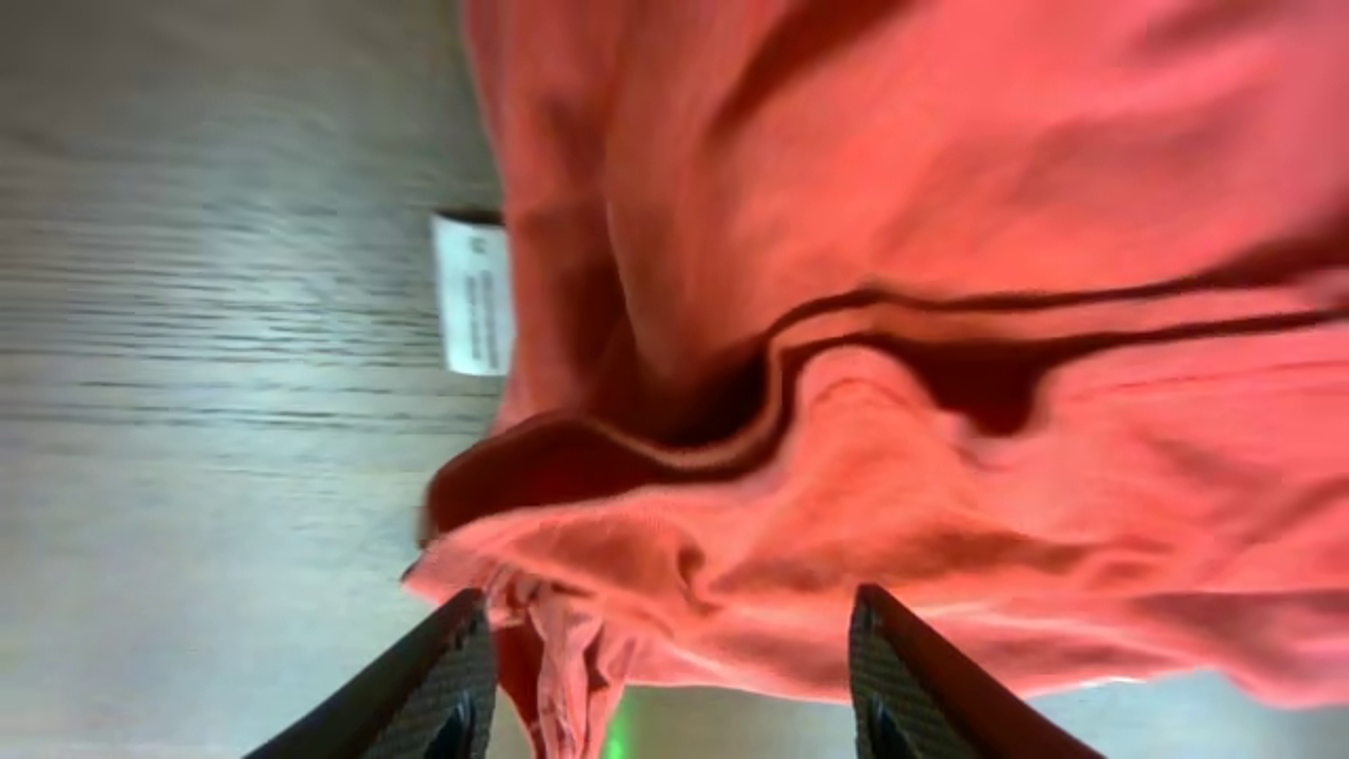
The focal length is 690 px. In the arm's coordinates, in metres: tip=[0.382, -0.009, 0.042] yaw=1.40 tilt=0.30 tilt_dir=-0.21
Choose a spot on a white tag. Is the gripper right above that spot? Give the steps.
White tag: pixel (475, 304)
Spot straight below the gripper: (672, 495)
Gap right in the picture: about -0.035 m
Gap up in the picture: about 0.017 m
Picture right, in the arm's axes = (cos(yaw), sin(yaw)) = (cos(1.40), sin(1.40)) = (0.170, 0.985)
Picture up, in the arm's axes = (-sin(yaw), cos(yaw)) = (-0.985, 0.170)
Move = gap right * picture right + gap up * picture up = -0.035 * (0.170, 0.985) + 0.017 * (-0.985, 0.170) = (-0.023, -0.032) m
New position = tip + move = (0.382, -0.009) + (-0.023, -0.032) = (0.359, -0.041) m
Length of the move = sqrt((-0.023)^2 + (-0.032)^2) = 0.039 m
Lined up (within 0.02 m)? 0.039 >= 0.02, so no
